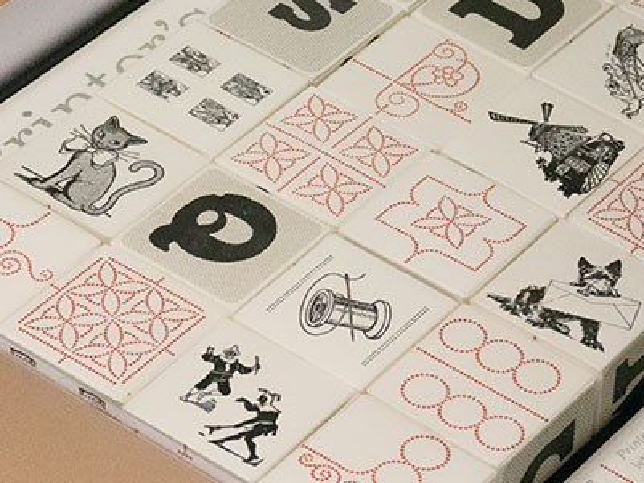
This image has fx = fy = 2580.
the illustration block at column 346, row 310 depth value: 72.1cm
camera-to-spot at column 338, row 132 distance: 77.0cm
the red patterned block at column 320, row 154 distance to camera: 76.3cm
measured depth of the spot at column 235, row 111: 77.8cm
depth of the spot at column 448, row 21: 80.4cm
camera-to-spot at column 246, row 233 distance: 74.0cm
